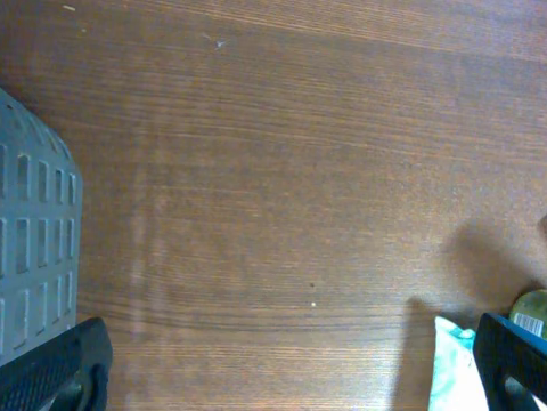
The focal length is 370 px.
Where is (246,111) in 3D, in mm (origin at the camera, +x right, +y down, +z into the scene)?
(-23, -83, 329)

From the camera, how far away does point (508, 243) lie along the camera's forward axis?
0.341 metres

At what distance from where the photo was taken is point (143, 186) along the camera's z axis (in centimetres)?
31.9

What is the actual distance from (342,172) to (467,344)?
0.589 ft

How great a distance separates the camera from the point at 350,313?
326mm

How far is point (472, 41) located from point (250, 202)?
0.267 m

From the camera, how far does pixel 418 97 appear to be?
342mm

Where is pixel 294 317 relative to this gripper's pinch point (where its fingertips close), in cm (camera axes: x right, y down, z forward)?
(1.4, 6.4, 22.7)

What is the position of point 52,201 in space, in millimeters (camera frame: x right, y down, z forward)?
(-145, -3, 251)

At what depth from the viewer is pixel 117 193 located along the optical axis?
12.47 inches

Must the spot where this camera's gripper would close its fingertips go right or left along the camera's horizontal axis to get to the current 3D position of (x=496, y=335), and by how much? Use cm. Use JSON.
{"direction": "right", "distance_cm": 4.8}

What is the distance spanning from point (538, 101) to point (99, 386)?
0.428 m

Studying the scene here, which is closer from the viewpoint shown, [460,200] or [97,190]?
[97,190]

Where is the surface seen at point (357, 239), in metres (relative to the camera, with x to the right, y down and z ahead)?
(0.076, 0.030, 0.330)

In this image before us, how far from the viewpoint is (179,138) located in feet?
1.061

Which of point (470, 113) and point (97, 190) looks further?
point (470, 113)

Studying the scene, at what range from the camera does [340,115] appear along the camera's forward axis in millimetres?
335

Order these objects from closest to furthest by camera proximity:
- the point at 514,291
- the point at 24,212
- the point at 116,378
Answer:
the point at 24,212 → the point at 116,378 → the point at 514,291

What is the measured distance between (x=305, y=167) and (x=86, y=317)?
222 mm

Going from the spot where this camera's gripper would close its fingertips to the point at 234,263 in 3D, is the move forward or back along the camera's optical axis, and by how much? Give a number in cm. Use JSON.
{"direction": "forward", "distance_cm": 22.6}

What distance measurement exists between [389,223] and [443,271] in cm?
6.9

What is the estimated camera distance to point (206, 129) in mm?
326

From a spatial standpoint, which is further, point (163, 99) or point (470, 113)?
point (470, 113)

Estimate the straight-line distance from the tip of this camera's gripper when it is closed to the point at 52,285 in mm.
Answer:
222

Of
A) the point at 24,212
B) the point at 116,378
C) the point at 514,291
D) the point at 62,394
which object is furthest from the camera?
the point at 514,291

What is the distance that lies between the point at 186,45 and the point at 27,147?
169 mm

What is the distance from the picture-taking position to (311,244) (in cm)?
32.7
